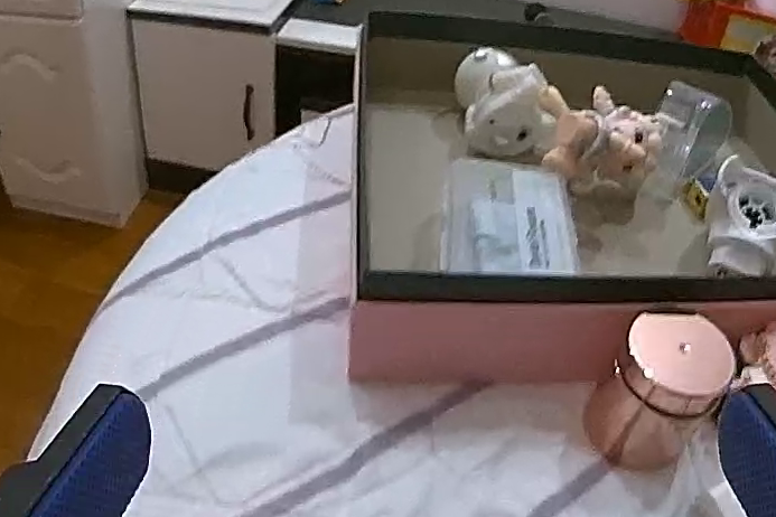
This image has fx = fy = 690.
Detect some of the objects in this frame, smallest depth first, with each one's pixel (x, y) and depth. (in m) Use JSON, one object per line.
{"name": "rose gold metal canister", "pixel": [672, 372], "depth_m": 0.230}
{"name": "pink plush toy", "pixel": [606, 141], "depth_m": 0.340}
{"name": "clear plastic container", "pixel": [697, 121], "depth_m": 0.375}
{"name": "white plush toy", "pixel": [501, 96], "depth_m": 0.379}
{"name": "white wall cabinet", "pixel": [206, 92], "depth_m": 1.276}

